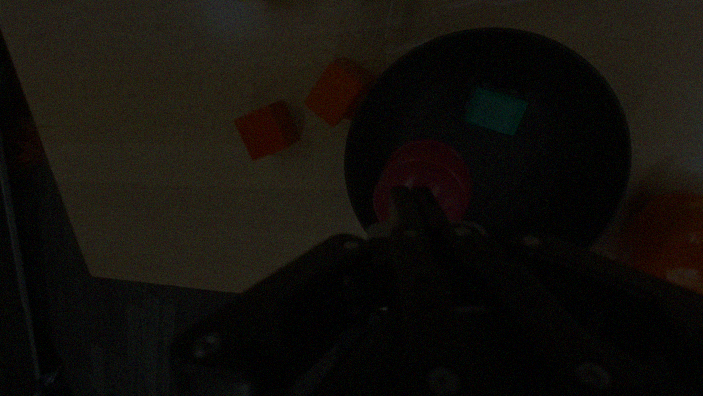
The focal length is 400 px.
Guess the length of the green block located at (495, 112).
3.6 cm
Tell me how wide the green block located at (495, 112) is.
2.4 cm
